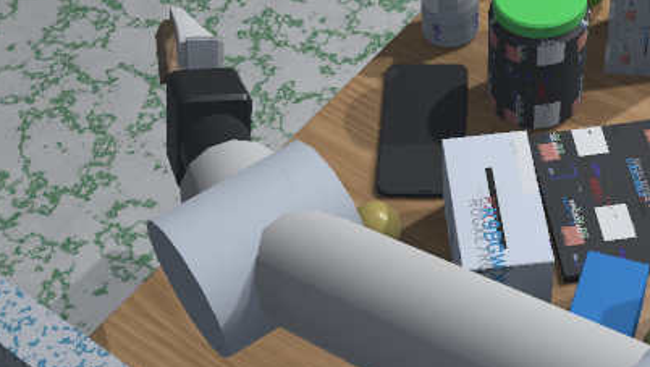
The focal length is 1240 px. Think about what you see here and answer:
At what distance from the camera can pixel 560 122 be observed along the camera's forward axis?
3.572ft

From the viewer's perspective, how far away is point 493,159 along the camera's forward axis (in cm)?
96.9

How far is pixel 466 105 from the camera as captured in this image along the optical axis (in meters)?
1.113

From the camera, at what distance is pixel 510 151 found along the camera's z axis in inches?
38.30

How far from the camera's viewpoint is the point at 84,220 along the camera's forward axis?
1905 millimetres

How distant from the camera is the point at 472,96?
1130mm

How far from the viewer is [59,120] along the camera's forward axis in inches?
80.68

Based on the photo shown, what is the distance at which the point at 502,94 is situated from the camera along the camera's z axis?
42.40 inches

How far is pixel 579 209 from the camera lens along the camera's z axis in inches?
40.28
